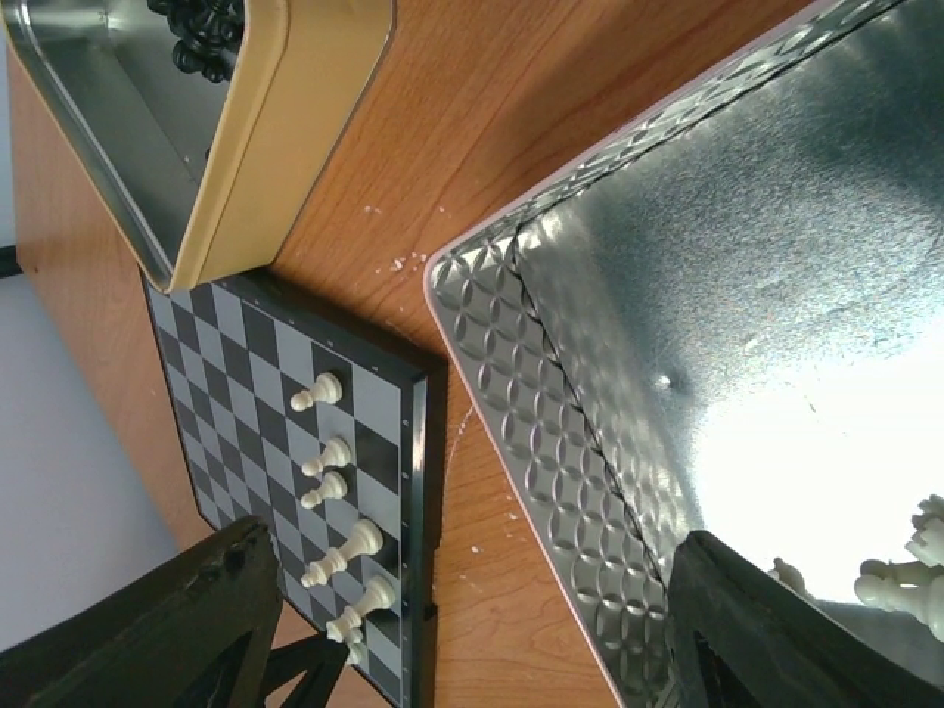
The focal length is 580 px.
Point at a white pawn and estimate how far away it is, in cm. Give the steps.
Position in the image: (365, 542)
Endpoints: (312, 586), (377, 528)
Size in pixels = √((377 − 312)² + (586 − 528)²) = 87 px
Real size ≈ 4.3 cm
Depth = focal length × real size / size in pixels = 580 × 4.3 / 87 = 28.7 cm
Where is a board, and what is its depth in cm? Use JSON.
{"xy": [244, 339], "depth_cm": 33.7}
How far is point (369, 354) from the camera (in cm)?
26.0
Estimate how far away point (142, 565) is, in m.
0.706
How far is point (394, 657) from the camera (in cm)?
35.8
